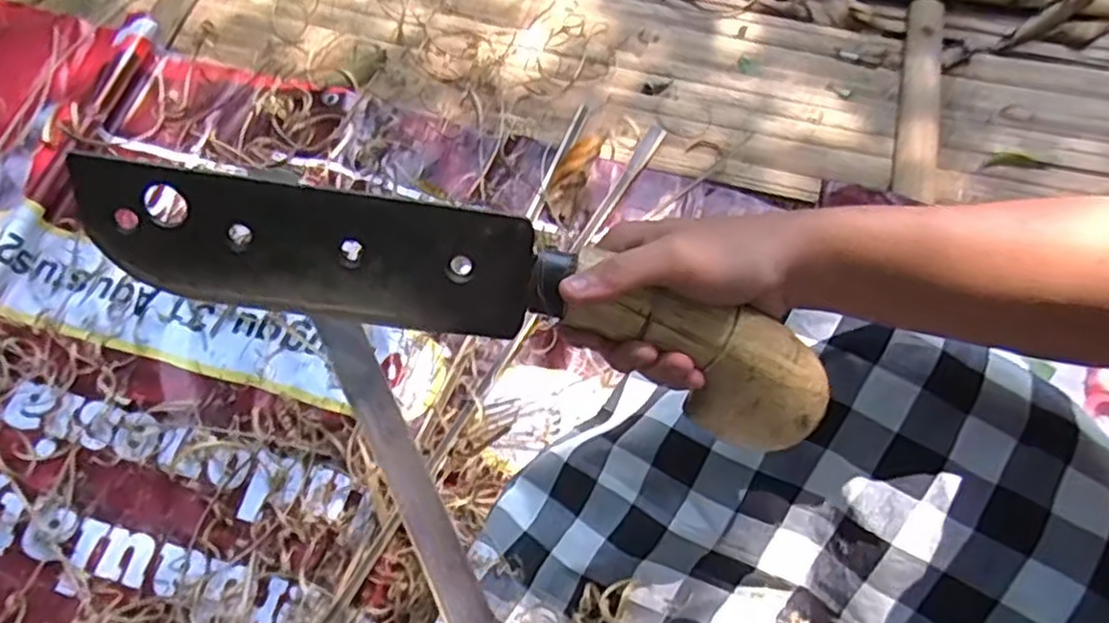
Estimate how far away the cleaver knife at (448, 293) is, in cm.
36.6
